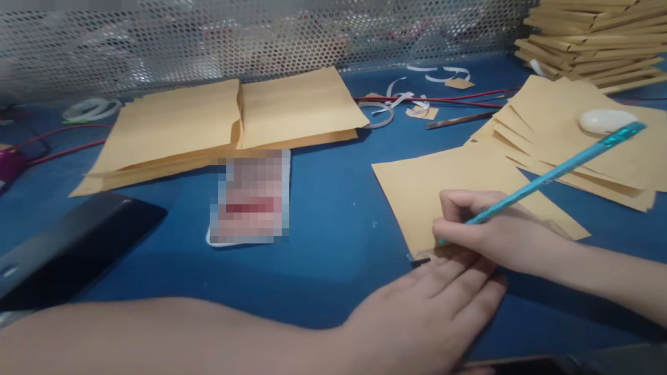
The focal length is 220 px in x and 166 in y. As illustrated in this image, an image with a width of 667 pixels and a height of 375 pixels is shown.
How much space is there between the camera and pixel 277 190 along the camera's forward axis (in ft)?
0.940

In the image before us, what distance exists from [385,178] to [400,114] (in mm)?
180

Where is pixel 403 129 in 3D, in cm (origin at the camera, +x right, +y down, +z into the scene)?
(11.2, -12.4, 33.1)

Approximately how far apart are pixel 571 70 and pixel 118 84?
2.964ft

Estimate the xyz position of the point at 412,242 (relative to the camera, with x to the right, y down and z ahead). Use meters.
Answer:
(0.082, 0.074, 0.231)

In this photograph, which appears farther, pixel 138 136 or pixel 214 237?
pixel 138 136

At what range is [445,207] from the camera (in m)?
0.196

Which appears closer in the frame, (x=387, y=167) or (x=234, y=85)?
(x=387, y=167)

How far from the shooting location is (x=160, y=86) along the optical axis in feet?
1.693

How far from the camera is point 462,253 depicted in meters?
0.213

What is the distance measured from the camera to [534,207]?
8.83 inches

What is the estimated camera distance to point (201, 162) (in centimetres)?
29.7

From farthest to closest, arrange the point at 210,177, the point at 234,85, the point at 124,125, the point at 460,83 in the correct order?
the point at 234,85, the point at 124,125, the point at 460,83, the point at 210,177

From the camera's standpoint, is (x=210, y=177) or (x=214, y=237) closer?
(x=214, y=237)

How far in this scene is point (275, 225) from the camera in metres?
0.257

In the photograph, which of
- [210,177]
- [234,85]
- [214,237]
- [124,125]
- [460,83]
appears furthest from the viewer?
[234,85]

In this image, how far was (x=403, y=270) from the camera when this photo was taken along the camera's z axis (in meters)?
0.220

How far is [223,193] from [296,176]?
0.297ft

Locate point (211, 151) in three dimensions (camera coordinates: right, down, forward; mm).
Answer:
(-158, -65, 309)

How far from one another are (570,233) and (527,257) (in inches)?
4.02

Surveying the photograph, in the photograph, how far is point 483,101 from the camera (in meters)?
0.332

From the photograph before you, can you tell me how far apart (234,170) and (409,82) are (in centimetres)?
38.8

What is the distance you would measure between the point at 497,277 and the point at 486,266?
0.044ft
